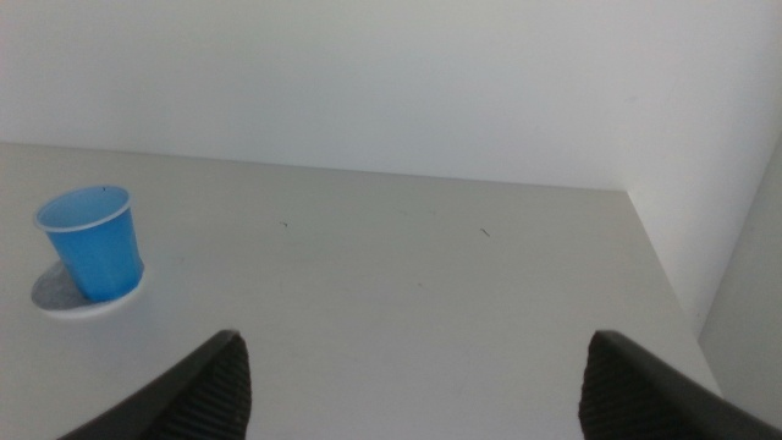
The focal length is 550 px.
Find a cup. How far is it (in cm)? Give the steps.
Pixel: (86, 220)
Opposite edges: (78, 188), (99, 301)
Size in pixels = √((99 − 78)² + (301 − 188)²) = 115 px
Actual size ≈ 9.5 cm
Distance = focal length × actual size / size in pixels = 550 × 9.5 / 115 = 45.4 cm
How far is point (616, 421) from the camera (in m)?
0.104
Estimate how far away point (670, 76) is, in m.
0.589
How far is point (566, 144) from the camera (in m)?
0.645
